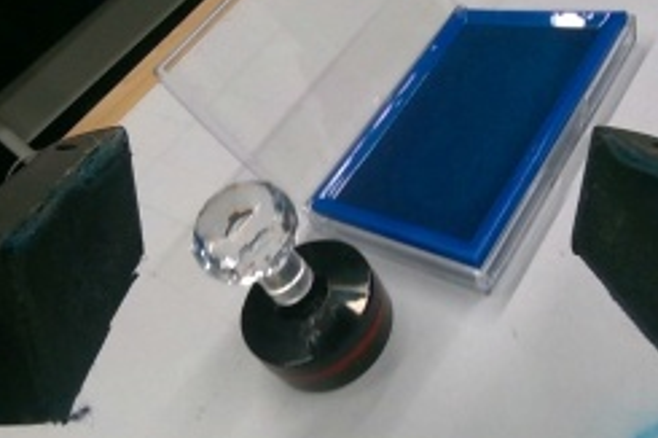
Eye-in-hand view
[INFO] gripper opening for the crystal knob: 3.2 cm
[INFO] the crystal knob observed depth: 17.2 cm
